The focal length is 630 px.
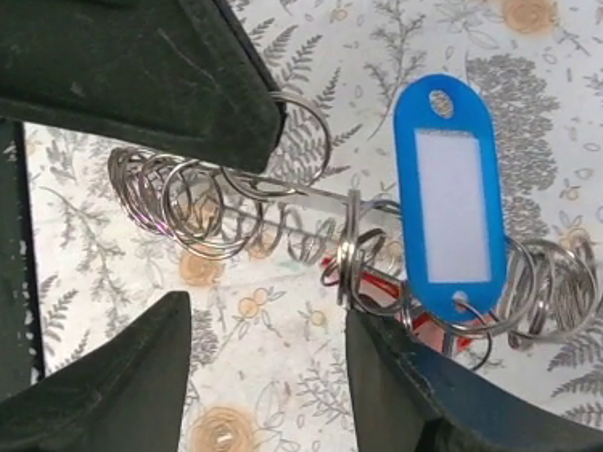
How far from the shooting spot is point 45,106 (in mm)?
110

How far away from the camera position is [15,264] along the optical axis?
1.373 ft

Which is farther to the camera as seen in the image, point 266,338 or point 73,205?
point 73,205

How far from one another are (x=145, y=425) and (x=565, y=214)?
0.301 meters

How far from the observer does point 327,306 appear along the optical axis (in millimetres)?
360

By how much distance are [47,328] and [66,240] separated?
60mm

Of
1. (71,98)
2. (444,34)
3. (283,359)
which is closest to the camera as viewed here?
(71,98)

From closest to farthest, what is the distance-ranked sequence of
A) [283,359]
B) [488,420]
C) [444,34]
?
[488,420], [283,359], [444,34]

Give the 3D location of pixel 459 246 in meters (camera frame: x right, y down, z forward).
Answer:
(0.030, 0.004, 0.124)

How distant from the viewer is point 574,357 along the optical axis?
32.2cm

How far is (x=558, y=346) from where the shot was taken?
1.069 feet

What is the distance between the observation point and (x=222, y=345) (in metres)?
0.368

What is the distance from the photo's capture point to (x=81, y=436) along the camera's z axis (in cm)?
6.7

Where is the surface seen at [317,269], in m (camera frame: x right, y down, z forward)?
(0.009, 0.025, 0.369)

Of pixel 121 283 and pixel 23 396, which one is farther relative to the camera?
pixel 121 283

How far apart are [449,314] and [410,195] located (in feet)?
0.079

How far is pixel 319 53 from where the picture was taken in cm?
41.0

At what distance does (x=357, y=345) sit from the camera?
0.428 feet

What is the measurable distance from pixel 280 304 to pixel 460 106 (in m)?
0.251

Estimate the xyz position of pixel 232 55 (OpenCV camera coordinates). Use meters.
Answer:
(-0.012, -0.030, 0.109)

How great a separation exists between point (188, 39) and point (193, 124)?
15 millimetres

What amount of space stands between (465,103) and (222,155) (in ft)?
0.168

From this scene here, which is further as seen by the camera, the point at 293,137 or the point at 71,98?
the point at 293,137
